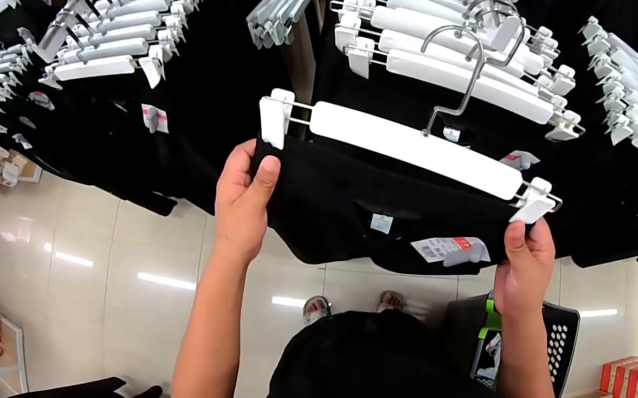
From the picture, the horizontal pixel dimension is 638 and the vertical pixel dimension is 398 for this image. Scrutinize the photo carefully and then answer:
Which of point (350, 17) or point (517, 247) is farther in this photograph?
point (350, 17)

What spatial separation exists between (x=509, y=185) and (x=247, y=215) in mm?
251

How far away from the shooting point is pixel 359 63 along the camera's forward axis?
0.354 m

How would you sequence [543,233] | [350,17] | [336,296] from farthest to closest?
[336,296], [350,17], [543,233]

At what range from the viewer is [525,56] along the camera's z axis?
0.316m

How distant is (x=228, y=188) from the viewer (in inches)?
12.31

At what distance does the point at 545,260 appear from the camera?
269 mm

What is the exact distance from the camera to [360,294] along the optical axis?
4.293 ft

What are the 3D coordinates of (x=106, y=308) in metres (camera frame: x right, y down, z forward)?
(-1.191, 0.568, 1.399)

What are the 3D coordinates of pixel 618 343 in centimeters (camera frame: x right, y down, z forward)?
(190.8, 89.4, 119.1)

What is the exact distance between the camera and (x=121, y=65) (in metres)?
0.365

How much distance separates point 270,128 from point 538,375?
1.379 ft

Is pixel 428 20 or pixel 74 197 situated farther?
pixel 74 197

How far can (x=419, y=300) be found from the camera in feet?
4.120

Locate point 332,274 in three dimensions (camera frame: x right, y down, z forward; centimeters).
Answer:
(5.4, 32.6, 135.7)

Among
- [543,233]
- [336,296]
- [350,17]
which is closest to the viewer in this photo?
[543,233]

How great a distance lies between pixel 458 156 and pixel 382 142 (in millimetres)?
69

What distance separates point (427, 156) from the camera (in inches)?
10.57

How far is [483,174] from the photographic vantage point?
0.260 m

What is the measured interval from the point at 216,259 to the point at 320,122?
6.73 inches

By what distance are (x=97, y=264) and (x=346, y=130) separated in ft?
5.636

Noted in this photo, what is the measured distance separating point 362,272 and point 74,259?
159.5 cm

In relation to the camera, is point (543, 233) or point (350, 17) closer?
point (543, 233)
